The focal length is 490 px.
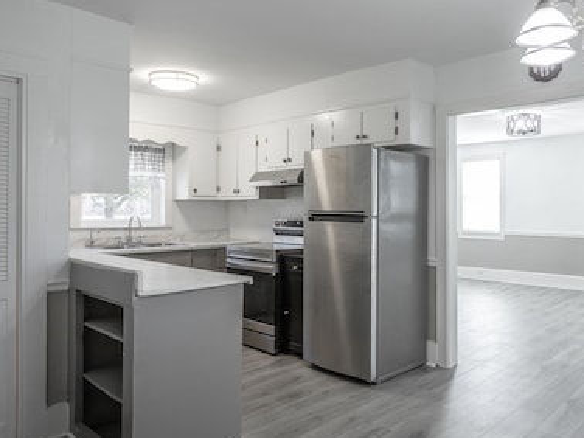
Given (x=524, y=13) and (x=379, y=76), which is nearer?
(x=524, y=13)

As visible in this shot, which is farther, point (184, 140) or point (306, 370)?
point (184, 140)

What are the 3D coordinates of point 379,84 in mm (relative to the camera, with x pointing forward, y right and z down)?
(3972, 735, -1115)

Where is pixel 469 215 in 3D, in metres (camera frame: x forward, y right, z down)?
(8.70, 3.29, -0.07)

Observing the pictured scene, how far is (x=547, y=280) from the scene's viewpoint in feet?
24.6

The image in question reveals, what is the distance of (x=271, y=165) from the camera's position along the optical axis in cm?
504

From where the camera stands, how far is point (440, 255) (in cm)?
396

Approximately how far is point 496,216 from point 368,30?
6068mm

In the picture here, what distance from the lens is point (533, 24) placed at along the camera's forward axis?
1528 mm

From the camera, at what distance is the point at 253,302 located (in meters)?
4.81

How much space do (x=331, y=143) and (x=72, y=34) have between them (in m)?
2.16

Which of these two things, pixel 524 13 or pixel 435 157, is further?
pixel 435 157

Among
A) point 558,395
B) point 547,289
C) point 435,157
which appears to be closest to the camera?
point 558,395

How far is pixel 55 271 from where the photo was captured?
9.94ft

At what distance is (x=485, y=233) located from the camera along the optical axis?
27.6ft

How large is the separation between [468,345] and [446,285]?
1.00m

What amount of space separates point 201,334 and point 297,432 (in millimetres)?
874

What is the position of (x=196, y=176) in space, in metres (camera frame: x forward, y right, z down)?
(5.61, -1.04, -0.48)

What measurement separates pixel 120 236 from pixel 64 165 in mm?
2325

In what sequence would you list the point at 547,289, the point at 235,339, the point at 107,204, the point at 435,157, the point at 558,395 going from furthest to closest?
the point at 547,289, the point at 107,204, the point at 435,157, the point at 558,395, the point at 235,339

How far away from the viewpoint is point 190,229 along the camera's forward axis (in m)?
5.85

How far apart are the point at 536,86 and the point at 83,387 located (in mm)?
3522

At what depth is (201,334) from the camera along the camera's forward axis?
8.59 feet
